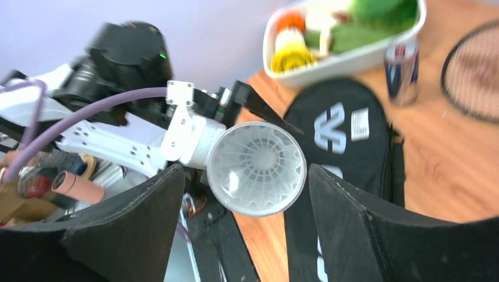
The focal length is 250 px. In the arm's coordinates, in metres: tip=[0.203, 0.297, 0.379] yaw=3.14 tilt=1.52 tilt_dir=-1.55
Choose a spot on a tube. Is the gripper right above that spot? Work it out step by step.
Tube: at (30, 131)
Going straight down, the gripper lands at: (266, 196)
Error right in the image ≈ -0.398 m
Error up in the image ≈ 0.180 m
Image right, in the arm's axes = (cos(yaw), sin(yaw)) = (cos(3.14), sin(3.14)) = (-1.000, 0.002)
Image up, in the arm's axes = (-sin(yaw), cos(yaw)) = (-0.002, -1.000)
Move = error right · image right + error up · image up = -0.398 · (-1.000, 0.002) + 0.180 · (-0.002, -1.000) = (0.398, -0.181) m
New position = tip + move = (0.203, 0.297) + (0.398, -0.181) = (0.601, 0.116) m
Distance to move = √(0.398² + (-0.181)²) = 0.437 m
Lined up (within 0.02 m)? 0.437 ≥ 0.02, so no
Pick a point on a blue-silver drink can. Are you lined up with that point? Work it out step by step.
Blue-silver drink can: at (402, 50)
Going straight down, the gripper lands at: (266, 196)
Error right in the image ≈ 0.182 m
Error up in the image ≈ 0.288 m
Image right, in the arm's axes = (cos(yaw), sin(yaw)) = (cos(3.14), sin(3.14)) = (-1.000, 0.002)
Image up, in the arm's axes = (-sin(yaw), cos(yaw)) = (-0.002, -1.000)
Move = error right · image right + error up · image up = 0.182 · (-1.000, 0.002) + 0.288 · (-0.002, -1.000) = (-0.183, -0.288) m
New position = tip + move = (0.203, 0.297) + (-0.183, -0.288) = (0.020, 0.009) m
Distance to move = √((-0.183)² + (-0.288)²) = 0.341 m
Lined up (within 0.02 m)? 0.341 ≥ 0.02, so no
